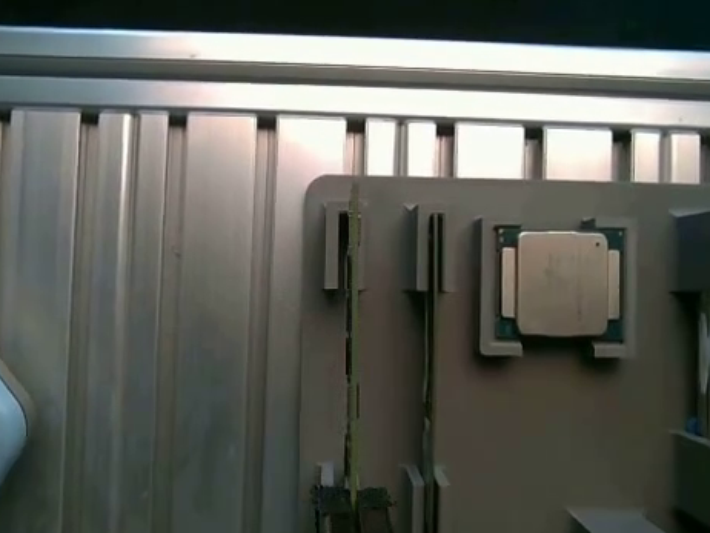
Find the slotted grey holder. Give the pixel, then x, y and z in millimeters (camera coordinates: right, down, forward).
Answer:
(524, 427), at (72, 69, 260)

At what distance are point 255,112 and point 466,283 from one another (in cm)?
11.9

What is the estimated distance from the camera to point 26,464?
10.09 inches

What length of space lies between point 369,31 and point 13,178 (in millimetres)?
956

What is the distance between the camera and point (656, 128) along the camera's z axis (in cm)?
28.0

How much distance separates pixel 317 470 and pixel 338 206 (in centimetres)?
11.3

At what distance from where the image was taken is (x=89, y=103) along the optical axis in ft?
0.87

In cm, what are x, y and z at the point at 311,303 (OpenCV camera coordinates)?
(-1.9, 1.6, 26.1)

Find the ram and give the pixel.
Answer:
(352,341)

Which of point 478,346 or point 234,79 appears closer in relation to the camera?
point 478,346

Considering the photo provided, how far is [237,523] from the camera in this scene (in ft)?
0.85

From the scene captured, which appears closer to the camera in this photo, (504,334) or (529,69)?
(504,334)

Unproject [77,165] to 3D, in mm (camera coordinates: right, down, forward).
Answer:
(-124, -45, 264)

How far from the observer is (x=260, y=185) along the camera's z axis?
26.9 centimetres

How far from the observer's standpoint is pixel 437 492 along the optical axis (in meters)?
0.24

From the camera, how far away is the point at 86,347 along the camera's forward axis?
261mm

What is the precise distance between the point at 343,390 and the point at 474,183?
10.5 centimetres

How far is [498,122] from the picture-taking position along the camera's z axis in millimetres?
276
